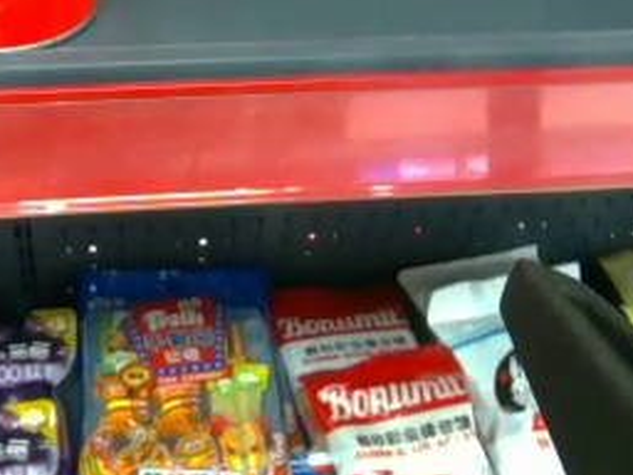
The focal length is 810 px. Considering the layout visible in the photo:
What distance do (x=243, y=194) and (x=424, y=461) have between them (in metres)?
0.406

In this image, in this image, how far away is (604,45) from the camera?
288 mm

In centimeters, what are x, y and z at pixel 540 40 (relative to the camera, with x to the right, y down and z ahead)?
(6.8, -6.1, 28.4)

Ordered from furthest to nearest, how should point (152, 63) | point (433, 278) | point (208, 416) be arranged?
point (433, 278) → point (208, 416) → point (152, 63)

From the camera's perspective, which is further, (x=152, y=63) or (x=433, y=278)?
(x=433, y=278)

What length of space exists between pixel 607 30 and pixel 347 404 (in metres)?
0.387

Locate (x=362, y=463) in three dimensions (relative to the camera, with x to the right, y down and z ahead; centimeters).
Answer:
(3.3, 16.7, 59.9)

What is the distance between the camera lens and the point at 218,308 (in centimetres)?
67.0

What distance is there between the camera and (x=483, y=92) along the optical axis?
0.276 metres

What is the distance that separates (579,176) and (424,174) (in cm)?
5.4

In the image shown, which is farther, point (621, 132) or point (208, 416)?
point (208, 416)

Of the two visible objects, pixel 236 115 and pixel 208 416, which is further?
pixel 208 416

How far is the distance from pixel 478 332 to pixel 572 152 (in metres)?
0.412

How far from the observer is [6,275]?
663 mm

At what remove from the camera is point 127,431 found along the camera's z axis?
56.9 cm

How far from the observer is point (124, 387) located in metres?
0.594

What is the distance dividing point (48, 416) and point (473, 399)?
12.98 inches

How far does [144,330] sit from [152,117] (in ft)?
1.352

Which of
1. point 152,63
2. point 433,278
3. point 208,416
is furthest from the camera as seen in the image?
point 433,278

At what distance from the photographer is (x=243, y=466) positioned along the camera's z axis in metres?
0.571

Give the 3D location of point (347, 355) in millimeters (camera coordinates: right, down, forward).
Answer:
(23, 96, 665)

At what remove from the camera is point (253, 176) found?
26.2cm

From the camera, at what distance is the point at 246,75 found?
0.255 meters
